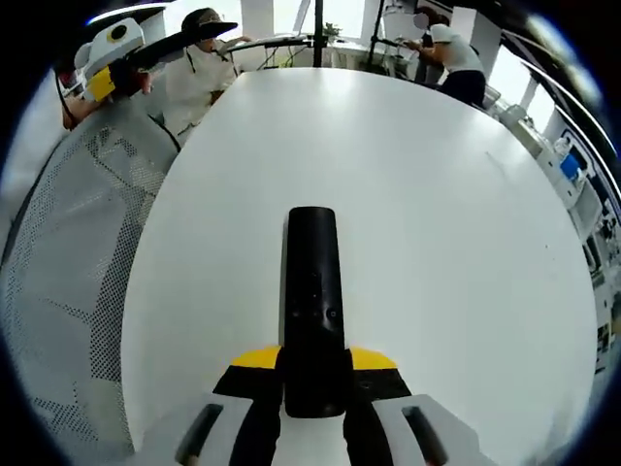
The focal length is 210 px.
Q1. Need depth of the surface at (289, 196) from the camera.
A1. 190 mm

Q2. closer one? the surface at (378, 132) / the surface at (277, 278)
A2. The surface at (277, 278)

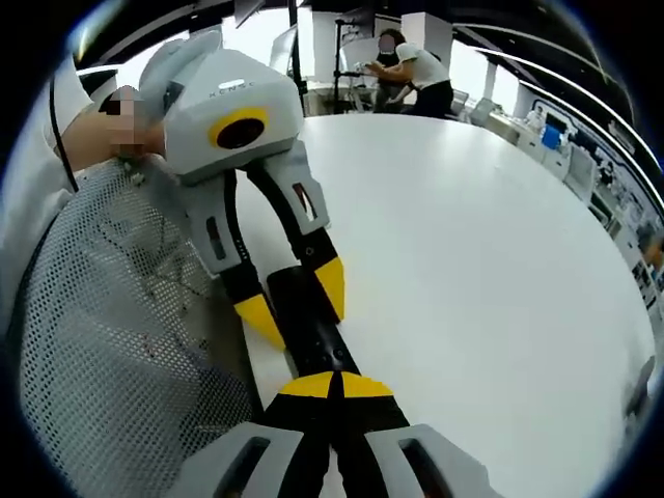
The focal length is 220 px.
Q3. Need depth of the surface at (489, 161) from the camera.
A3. 416 mm

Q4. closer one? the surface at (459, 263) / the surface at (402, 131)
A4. The surface at (459, 263)

